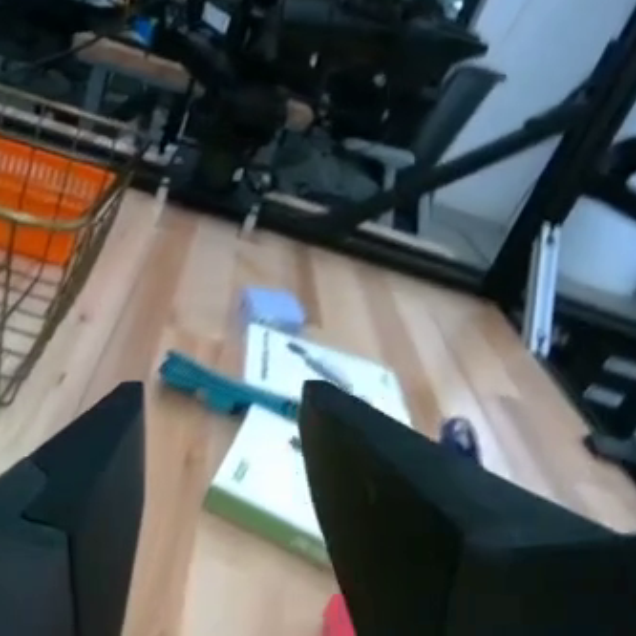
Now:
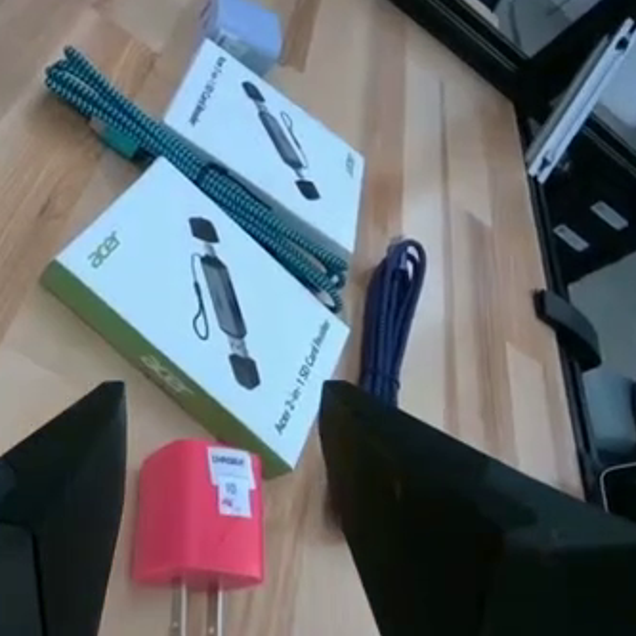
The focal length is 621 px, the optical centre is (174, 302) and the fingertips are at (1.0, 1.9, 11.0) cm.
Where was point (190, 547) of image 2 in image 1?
out of view
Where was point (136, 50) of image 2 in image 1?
[206, 343]
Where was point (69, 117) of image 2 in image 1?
[181, 397]
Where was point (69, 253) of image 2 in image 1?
[219, 477]
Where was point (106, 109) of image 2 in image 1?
[204, 384]
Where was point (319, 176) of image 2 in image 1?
[366, 393]
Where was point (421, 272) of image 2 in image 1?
[474, 440]
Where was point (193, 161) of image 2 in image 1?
[275, 402]
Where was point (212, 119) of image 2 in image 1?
[276, 372]
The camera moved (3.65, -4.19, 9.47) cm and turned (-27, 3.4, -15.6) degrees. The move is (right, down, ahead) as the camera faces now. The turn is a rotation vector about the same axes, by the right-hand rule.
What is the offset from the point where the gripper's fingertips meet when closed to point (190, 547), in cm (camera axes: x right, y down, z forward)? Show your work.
Same point in image 1: out of view, so can't triangulate
Estimated depth ≈ 17.4 cm
Right of the camera = (x - centre x) * depth / focal length = (190 - 174) * 17.4 / 621 = 0.4 cm
Down from the camera = (y - centre y) * depth / focal length = (547 - 302) * 17.4 / 621 = 6.9 cm
From the fingertips = (right, down, depth) - fingertips = (0.4, 6.9, 17.4) - (1.0, 1.9, 11.0) = (-0.6, 5.0, 6.4) cm
Is that point where the fingertips would close? no
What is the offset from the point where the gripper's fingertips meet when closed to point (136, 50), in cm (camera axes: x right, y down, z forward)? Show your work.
Same point in image 1: (206, 343)
Lens distortion: small
With the camera's turn undone = (206, 343) rotated by (27, -3.4, 15.6) degrees = (199, 42)
Disparity in x = 199 - 136 = 63 px
Pixels from centre = 199 - 174 = 25 px
Depth = (focal length * move right - pixels from centre * move ahead) / disparity = (621 * 3.65 - 25 * 9.47) / 63 = (2266.65 - 236.75) / 63 = 2029.9 / 63 = 32.2 cm
Right of the camera = (x - centre x) * depth / focal length = (136 - 174) * 32.2 / 621 = -2.0 cm
Down from the camera = (y - centre y) * depth / focal length = (50 - 302) * 32.2 / 621 = -13.1 cm
From the fingertips = (right, down, depth) - fingertips = (-2.0, -13.1, 32.2) - (1.0, 1.9, 11.0) = (-3.0, -15.0, 21.2) cm
Is that point where the fingertips would close? no
